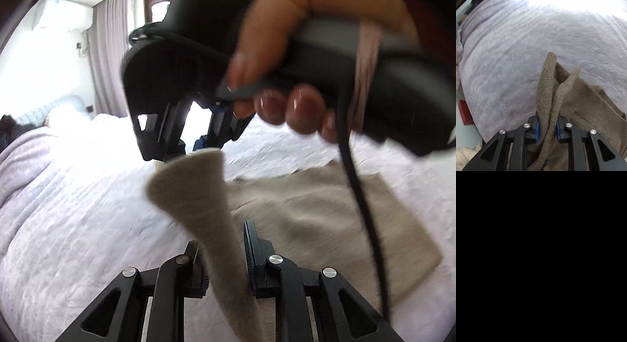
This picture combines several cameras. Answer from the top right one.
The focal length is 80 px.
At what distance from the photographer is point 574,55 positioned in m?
0.22

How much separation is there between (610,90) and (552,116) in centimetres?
18.6

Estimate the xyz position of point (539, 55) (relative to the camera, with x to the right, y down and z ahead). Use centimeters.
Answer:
(-0.7, -9.5, 24.6)

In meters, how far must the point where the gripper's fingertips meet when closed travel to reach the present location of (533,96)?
0.09

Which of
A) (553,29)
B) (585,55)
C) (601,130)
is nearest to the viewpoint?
(601,130)

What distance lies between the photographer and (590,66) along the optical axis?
0.20 meters

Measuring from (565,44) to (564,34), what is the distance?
0.06m

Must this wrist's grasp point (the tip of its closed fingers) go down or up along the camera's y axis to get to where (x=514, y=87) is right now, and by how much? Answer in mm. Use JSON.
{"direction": "up", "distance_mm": 38}

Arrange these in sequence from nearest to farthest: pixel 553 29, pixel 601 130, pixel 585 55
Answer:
pixel 601 130, pixel 585 55, pixel 553 29

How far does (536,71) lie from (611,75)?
0.748 ft

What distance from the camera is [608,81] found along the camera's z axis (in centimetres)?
16.9

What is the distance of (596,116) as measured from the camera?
0.508 feet

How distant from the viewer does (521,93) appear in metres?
0.22

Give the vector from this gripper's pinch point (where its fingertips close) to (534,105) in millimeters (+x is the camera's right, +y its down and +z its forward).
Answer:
(-28, 8, 75)

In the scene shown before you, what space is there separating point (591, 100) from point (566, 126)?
0.13 metres

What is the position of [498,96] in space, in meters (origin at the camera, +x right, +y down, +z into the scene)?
(-0.141, 0.033, 0.237)

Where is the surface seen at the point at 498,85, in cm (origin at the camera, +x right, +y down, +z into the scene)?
(-14.6, -0.1, 24.8)

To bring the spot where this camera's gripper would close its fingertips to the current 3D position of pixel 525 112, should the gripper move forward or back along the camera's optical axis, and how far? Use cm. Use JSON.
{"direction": "forward", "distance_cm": 7.4}

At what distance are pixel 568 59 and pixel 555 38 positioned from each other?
0.10 meters

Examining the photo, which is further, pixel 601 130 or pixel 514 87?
pixel 514 87

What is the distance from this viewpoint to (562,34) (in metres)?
0.25

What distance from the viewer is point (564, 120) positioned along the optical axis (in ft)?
0.31

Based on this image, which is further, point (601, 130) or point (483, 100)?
point (483, 100)

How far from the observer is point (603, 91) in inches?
6.44

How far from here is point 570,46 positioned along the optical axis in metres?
0.23

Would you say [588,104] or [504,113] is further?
[504,113]

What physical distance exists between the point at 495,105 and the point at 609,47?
443mm
